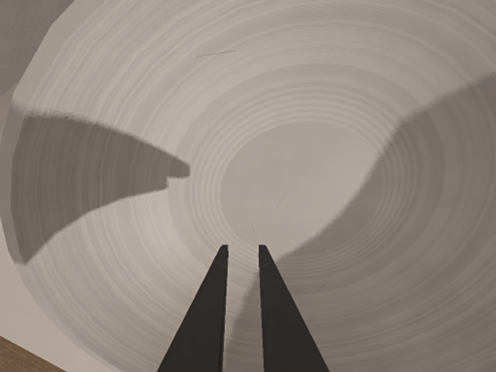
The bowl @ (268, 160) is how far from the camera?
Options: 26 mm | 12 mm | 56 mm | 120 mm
120 mm

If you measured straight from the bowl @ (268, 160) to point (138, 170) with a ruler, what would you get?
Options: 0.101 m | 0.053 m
0.053 m

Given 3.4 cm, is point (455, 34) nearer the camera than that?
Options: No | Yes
No

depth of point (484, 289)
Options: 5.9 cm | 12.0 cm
12.0 cm

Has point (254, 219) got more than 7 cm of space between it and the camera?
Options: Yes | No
Yes

